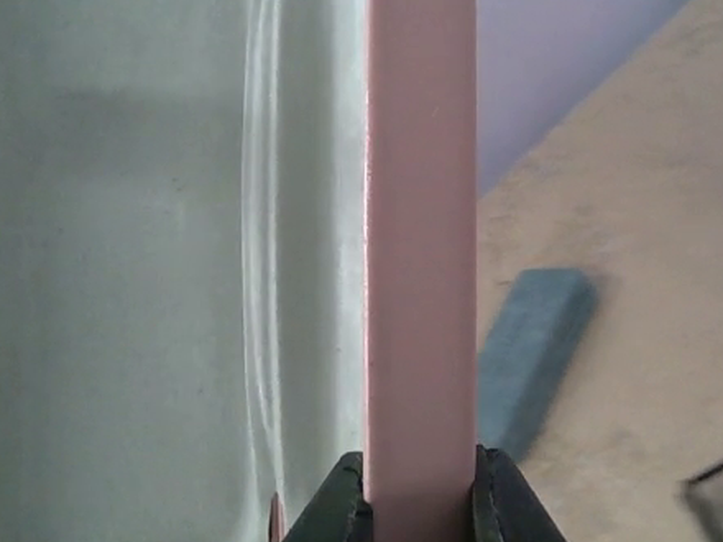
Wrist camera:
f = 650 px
The depth of the surface at x=130, y=150 is 145 millimetres.
The depth of the surface at x=689, y=367 is 411 millimetres.
The depth of the surface at x=521, y=230 is 645 millimetres.
The depth of the surface at x=426, y=160 is 74 millimetres.
